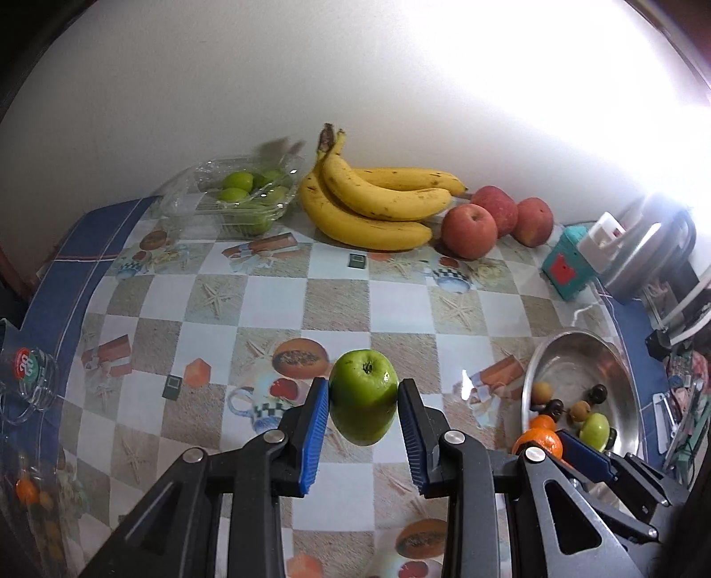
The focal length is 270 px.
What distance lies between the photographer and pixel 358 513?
0.590 feet

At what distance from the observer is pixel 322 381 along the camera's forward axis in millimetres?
117

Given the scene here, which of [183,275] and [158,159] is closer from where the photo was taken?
[183,275]

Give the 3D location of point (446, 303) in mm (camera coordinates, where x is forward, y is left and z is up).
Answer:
(294, -97, 11)

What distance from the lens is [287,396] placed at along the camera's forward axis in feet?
0.748

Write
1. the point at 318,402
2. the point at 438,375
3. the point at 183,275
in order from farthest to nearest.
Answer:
the point at 183,275
the point at 438,375
the point at 318,402

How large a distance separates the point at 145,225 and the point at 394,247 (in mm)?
394

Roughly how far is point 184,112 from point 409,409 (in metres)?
0.479

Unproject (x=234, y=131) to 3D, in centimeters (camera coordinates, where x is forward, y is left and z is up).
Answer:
(31.4, 18.9, 27.4)

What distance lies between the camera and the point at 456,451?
0.237ft

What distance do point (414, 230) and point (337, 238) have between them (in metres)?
0.094

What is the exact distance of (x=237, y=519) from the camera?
4.4 centimetres

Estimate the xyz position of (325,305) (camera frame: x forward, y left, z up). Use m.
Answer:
(0.277, 0.035, 0.007)

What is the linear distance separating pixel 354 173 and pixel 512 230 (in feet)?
0.828

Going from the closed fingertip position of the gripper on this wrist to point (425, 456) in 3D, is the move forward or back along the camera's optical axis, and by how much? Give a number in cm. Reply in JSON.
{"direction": "back", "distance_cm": 5.8}

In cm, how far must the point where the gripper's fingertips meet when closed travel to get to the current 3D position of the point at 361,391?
1.4

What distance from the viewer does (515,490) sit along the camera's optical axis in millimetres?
58

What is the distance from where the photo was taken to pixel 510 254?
14.19 inches

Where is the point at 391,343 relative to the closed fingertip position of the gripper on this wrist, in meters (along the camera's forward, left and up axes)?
(0.132, -0.030, 0.005)

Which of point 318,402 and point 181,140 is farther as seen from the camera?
point 181,140

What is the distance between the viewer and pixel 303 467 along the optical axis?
0.071 metres

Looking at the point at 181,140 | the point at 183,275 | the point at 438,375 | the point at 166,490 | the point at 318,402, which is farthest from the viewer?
the point at 181,140

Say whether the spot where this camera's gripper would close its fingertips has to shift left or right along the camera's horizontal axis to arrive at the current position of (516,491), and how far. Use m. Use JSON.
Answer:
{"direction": "right", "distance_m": 0.046}

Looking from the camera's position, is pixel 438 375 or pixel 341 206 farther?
pixel 341 206

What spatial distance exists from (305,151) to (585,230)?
437mm

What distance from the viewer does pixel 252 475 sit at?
61 millimetres
